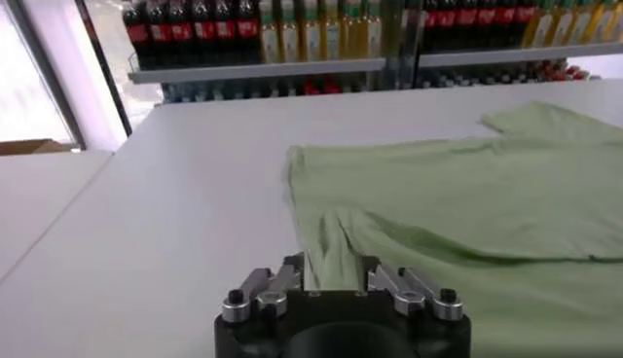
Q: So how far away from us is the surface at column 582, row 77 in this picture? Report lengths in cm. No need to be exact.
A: Its depth is about 125 centimeters.
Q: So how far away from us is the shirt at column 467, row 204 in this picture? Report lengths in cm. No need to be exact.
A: Its depth is about 36 centimeters.
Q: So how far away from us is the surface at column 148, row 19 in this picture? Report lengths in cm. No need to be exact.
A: Its depth is about 101 centimeters.
